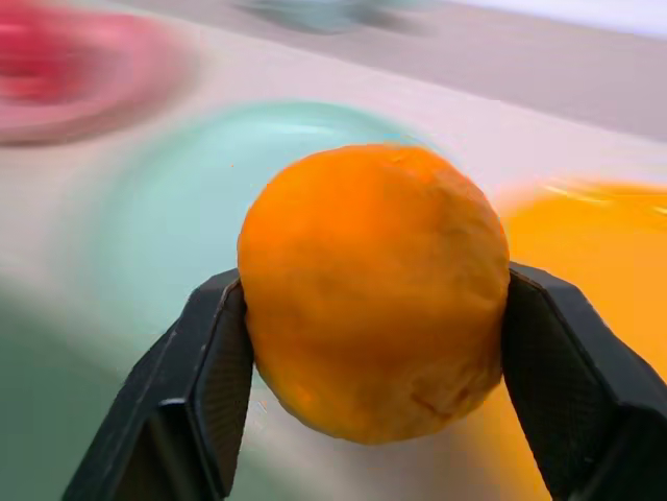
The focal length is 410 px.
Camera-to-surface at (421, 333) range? 72 mm
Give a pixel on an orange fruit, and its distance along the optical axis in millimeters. (372, 305), 71 mm
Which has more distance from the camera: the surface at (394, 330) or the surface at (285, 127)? the surface at (285, 127)
